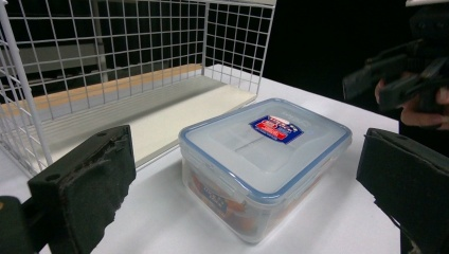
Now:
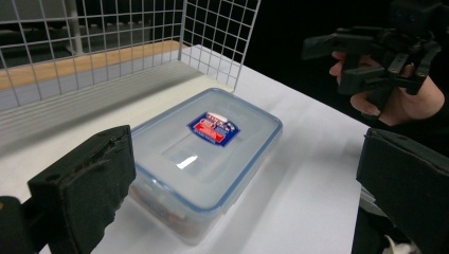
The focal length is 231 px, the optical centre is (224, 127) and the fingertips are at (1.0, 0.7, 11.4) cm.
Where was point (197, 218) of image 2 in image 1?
[256, 206]
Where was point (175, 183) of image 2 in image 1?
[235, 168]
